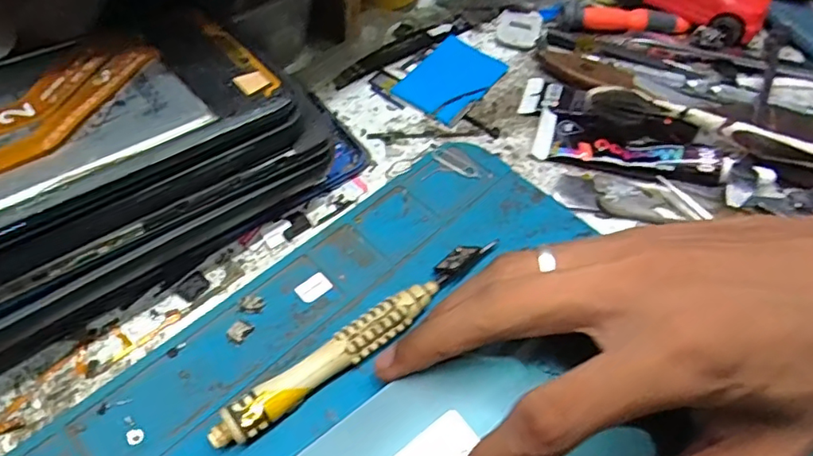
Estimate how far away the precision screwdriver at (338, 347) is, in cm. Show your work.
Opposite edges: (208, 441), (497, 242)
Real span across the line of sight ≈ 12.8 cm
Span in the image = √((497 - 208)² + (441 - 242)²) = 351 px
Focal length ≈ 550 px
Depth = focal length · real span / span in the image = 550 · 12.8 / 351 = 20.1 cm
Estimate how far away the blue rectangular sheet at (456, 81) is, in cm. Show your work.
Opposite edges: (390, 92), (507, 66)
Real span across the line of sight ≈ 6.5 cm
Span in the image = √((507 - 390)² + (92 - 66)²) = 120 px
Depth = focal length · real span / span in the image = 550 · 6.5 / 120 = 29.8 cm
